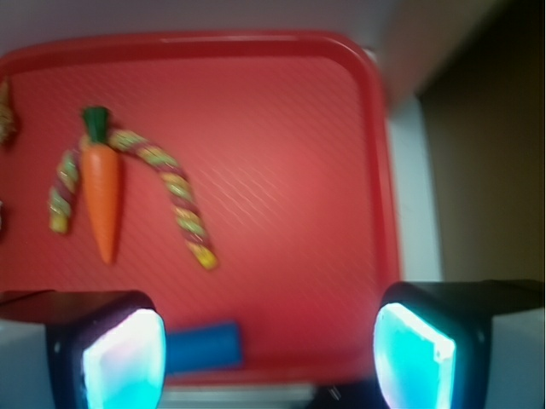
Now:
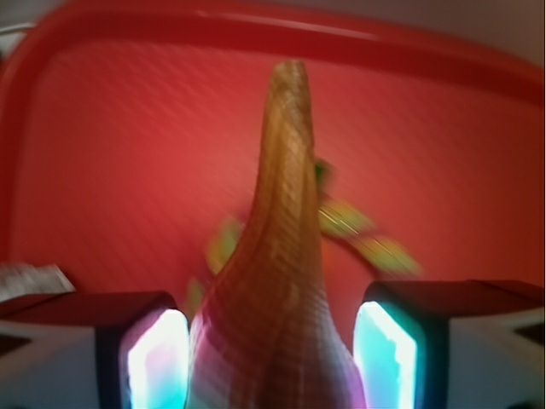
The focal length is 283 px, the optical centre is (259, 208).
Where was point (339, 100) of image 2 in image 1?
[122, 80]
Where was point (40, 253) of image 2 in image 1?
out of view
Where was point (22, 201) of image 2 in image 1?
out of view
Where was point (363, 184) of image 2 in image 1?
[139, 124]
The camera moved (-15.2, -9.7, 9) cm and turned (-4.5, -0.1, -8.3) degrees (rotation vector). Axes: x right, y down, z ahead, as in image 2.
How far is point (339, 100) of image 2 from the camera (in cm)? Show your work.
Same point in image 1: (122, 80)
Lens distortion: too large to triangulate
Depth ~ 15.3 cm
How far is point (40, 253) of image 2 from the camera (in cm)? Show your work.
Same point in image 1: out of view, so can't triangulate
Depth ~ 14.6 cm
